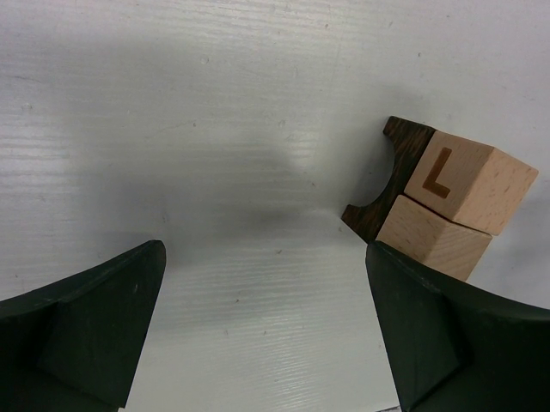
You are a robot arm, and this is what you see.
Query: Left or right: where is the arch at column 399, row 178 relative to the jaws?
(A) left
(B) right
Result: (B)
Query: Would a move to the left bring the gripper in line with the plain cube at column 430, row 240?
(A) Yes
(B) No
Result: (B)
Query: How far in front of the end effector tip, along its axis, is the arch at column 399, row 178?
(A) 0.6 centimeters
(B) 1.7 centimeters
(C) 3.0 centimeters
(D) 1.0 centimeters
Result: (C)
